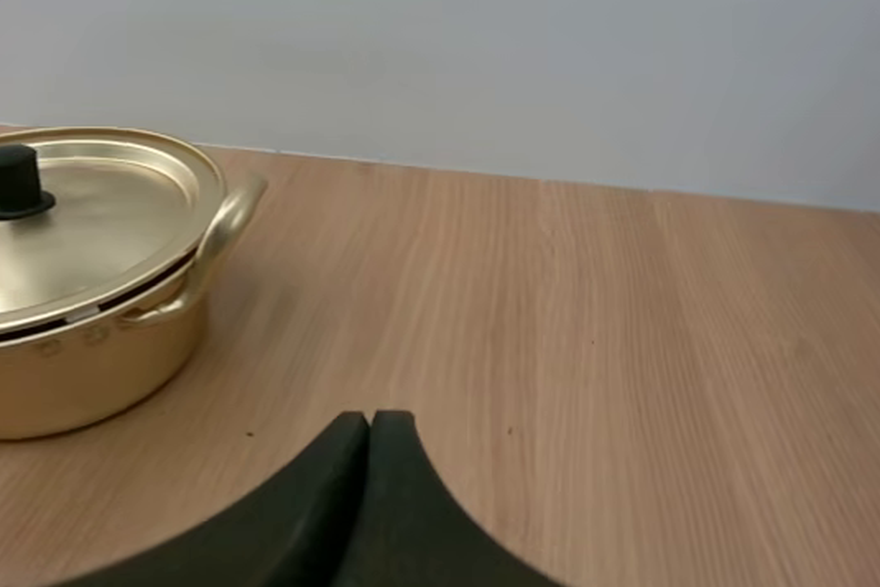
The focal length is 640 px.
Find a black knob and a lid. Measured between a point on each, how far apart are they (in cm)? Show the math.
Black knob: pixel (9, 175), depth ~ 25.5 cm
Lid: pixel (23, 249), depth ~ 24.9 cm
Gap across the image ~ 3.2 cm
Depth gap = 25.5 - 24.9 = 0.6 cm
Total distance = sqrt(gap across the image**2 + depth gap**2) = sqrt(3.2**2 + 0.6**2) = 3.3 cm
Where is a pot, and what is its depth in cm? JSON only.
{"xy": [71, 245], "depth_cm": 25.4}
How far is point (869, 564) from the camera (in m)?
0.238
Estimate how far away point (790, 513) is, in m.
0.254
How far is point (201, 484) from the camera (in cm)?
25.1
